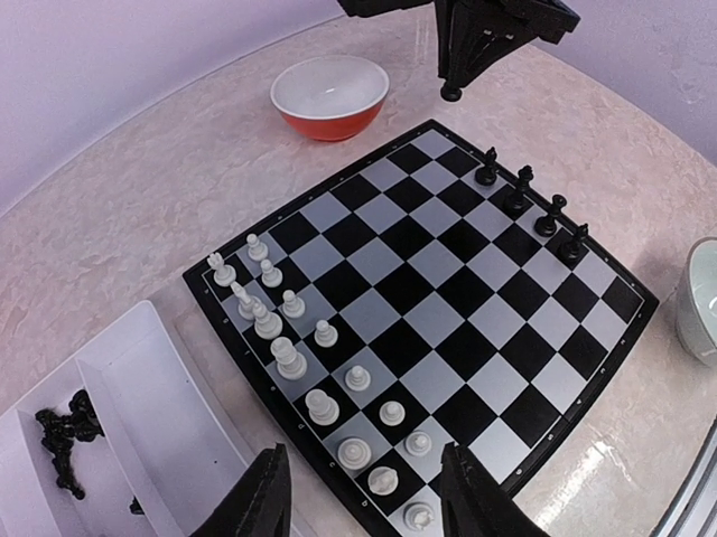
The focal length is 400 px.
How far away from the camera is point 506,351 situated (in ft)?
0.834

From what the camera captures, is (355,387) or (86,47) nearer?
(355,387)

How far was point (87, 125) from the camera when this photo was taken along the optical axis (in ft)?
1.439

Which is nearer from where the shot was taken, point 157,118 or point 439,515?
point 439,515

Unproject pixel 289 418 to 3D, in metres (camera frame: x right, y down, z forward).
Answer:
(-0.045, 0.096, 0.239)

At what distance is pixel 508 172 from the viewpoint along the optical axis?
1.118 ft

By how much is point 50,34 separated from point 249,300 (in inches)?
17.18

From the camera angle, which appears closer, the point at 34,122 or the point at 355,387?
the point at 355,387

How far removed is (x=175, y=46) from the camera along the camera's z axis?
45.4 centimetres

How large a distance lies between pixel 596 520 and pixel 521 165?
1.068 feet

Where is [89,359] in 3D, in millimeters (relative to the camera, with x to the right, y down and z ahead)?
(-214, 72, 257)

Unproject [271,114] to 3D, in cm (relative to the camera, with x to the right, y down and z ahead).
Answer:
(-10.1, -17.7, 42.4)

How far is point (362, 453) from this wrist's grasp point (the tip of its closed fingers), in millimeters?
138

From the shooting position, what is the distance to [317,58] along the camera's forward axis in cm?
38.5

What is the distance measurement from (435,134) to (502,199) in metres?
0.098

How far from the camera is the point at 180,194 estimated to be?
1.205 feet

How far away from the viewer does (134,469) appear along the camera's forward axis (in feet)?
0.713

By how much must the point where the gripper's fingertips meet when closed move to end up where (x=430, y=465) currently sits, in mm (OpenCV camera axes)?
(42, 70, 125)

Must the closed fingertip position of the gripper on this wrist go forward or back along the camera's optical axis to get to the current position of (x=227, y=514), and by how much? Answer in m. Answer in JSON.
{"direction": "back", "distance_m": 0.031}

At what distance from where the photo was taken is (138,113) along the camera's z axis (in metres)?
0.484

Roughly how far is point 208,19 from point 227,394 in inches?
19.77

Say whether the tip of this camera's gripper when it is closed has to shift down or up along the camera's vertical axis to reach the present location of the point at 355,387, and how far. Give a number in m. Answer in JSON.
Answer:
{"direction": "down", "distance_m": 0.024}

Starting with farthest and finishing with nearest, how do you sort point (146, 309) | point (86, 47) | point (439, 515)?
point (86, 47) → point (146, 309) → point (439, 515)

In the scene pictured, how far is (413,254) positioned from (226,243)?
0.151 meters

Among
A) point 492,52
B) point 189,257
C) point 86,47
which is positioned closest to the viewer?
point 492,52

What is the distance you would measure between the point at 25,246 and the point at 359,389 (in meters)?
0.420

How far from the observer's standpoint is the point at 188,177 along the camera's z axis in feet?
1.244
